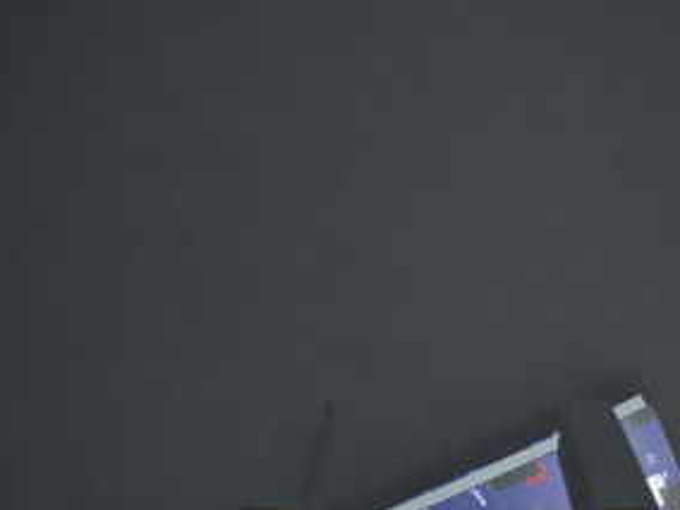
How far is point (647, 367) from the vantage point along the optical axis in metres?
0.226

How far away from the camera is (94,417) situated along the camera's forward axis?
0.899 ft

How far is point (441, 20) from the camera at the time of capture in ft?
0.693

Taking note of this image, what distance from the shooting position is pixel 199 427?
10.44 inches

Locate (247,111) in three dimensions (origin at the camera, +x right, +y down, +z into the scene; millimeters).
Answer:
(-34, -53, 230)

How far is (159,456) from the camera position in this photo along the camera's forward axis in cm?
27.3

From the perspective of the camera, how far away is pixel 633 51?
0.201 metres

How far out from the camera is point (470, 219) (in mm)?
226

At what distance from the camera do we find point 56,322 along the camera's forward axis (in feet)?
0.870

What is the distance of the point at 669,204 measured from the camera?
0.692 feet
